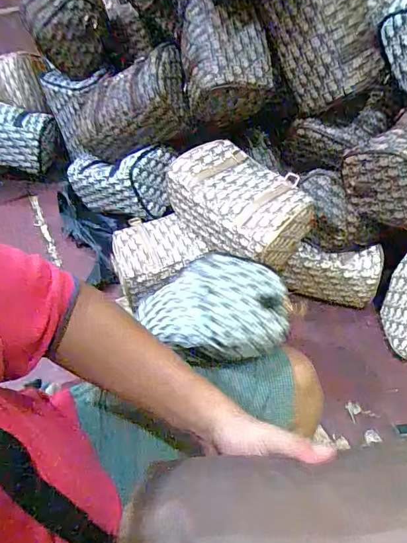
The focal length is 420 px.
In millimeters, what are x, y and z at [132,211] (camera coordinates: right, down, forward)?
(-143, -119, 853)

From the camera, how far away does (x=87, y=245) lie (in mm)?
945

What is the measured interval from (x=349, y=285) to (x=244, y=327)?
1.077ft

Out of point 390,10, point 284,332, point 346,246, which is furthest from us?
point 346,246

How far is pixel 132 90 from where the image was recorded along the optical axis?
2.641ft

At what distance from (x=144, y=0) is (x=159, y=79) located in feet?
0.656

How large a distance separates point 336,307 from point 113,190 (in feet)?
1.580

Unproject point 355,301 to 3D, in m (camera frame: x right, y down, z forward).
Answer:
(0.278, 0.055, 0.778)

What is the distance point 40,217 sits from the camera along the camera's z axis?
3.332ft

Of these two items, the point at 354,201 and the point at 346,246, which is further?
the point at 346,246

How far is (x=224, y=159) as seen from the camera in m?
0.746

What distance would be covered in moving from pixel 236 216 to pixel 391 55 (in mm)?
348

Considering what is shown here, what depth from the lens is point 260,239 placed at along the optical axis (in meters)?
0.637

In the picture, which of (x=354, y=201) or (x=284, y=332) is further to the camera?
(x=354, y=201)

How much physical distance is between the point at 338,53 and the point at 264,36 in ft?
0.398

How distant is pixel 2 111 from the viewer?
1.012 meters

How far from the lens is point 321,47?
0.665m

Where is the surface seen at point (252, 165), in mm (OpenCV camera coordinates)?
(88, -190, 764)

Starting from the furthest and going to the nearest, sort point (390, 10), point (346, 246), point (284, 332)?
point (346, 246) > point (390, 10) > point (284, 332)

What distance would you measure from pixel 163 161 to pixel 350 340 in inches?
19.07

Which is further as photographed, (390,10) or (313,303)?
(313,303)

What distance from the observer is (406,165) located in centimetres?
58.2

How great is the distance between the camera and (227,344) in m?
0.492
